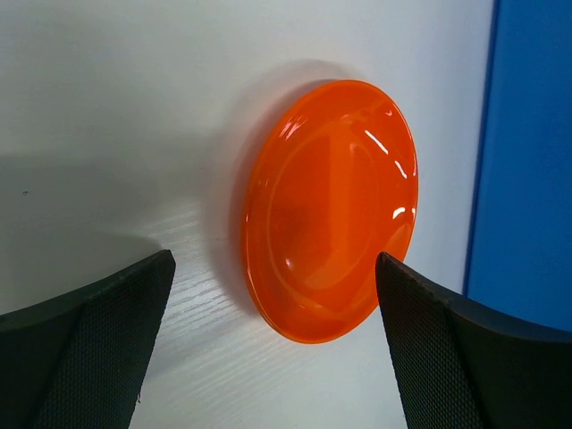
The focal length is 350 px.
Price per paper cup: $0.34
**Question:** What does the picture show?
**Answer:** A shiny orange plate lies on a pale surface near two dark gripper fingers, with something plain and blue at the right edge.

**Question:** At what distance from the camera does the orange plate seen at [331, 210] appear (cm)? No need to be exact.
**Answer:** 21 centimetres

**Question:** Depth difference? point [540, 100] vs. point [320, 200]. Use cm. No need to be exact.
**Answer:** 9 centimetres

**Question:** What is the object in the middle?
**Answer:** It is an orange plate.

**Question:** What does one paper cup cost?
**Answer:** $0.34

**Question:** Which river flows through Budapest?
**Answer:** The Danube

